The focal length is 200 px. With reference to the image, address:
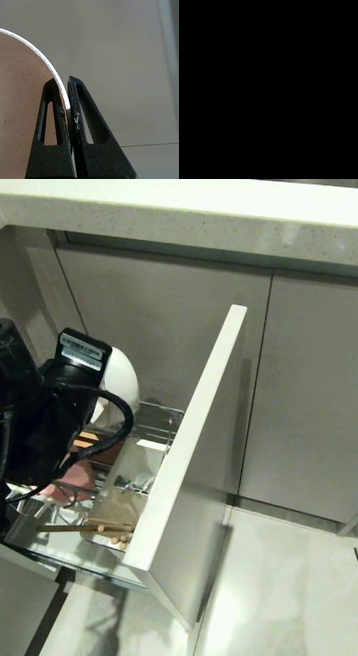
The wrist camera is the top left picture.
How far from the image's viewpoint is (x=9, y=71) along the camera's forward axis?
0.530ft

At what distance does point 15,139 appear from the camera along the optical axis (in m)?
0.172

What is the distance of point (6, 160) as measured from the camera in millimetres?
167

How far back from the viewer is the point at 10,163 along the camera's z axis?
16.6cm

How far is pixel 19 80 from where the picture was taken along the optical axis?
16.4cm

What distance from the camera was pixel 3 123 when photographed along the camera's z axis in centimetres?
17.6

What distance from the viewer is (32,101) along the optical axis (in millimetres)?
165

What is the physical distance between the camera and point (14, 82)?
0.166m

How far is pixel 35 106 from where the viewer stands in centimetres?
16.5
